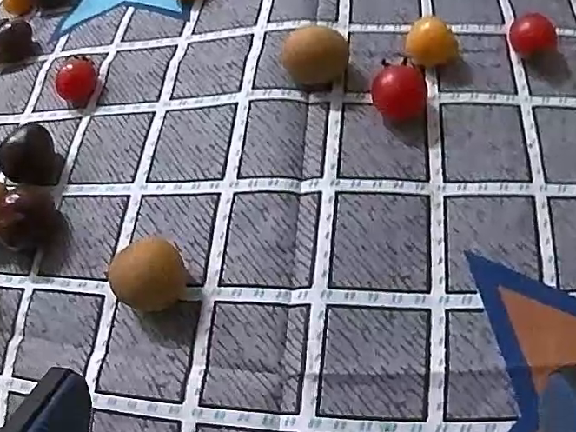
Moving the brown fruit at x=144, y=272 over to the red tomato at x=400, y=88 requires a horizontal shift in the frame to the right.
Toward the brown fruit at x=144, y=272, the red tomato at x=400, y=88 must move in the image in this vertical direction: down.
